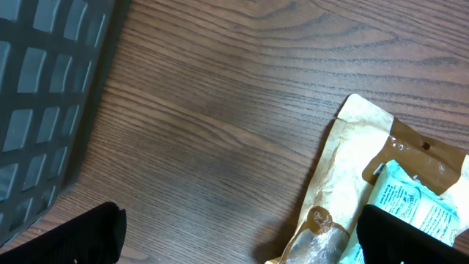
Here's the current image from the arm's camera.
### Quick one: lateral offset from the jaws to the snack bag at (370, 139)? No need to be exact.
11 cm right

### Along the line the hand is pointing, how far ahead of the fingertips does the snack bag at (370, 139) lie? No need to be exact.
11 cm

